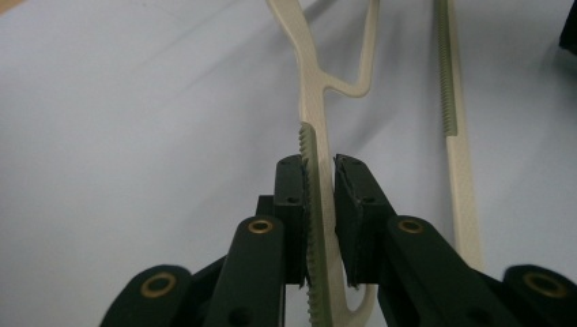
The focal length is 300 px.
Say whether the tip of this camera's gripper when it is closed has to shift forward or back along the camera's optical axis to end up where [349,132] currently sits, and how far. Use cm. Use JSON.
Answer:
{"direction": "forward", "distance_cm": 5.3}

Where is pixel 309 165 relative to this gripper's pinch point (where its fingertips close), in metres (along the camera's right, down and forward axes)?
(-0.002, -0.007, -0.008)

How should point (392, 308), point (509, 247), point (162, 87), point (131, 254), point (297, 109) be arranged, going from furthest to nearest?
point (162, 87)
point (297, 109)
point (131, 254)
point (509, 247)
point (392, 308)

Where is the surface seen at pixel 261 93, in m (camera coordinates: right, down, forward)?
(-0.017, -0.045, 0.187)

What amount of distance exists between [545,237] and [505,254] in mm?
20

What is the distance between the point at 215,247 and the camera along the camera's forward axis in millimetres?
148

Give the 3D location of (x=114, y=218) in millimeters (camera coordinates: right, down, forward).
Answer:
(-96, 30, 162)

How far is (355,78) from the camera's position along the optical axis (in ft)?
0.60

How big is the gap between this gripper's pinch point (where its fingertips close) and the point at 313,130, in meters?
0.02

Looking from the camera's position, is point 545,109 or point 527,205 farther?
point 545,109

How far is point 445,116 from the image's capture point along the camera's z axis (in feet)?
0.53

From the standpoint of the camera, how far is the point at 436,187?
147 millimetres

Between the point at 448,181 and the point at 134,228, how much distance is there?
16.6cm

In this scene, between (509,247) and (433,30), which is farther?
(433,30)

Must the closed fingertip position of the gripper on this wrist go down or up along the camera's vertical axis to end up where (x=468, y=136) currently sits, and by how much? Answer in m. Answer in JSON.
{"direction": "up", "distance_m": 0.022}

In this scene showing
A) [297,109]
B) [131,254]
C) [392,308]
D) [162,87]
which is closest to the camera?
[392,308]

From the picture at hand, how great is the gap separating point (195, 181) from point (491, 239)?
150 mm

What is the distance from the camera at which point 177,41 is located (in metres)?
0.22

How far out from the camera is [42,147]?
19.1 centimetres

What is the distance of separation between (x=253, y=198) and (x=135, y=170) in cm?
7.6

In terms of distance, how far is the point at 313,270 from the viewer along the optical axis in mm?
85

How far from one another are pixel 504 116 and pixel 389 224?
0.13 m

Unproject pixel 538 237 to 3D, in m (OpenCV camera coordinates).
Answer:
(0.111, 0.033, 0.131)

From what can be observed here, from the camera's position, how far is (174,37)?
0.730ft

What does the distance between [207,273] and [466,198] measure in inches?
5.02

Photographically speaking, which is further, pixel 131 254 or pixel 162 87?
pixel 162 87

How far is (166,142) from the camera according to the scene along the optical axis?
0.592ft
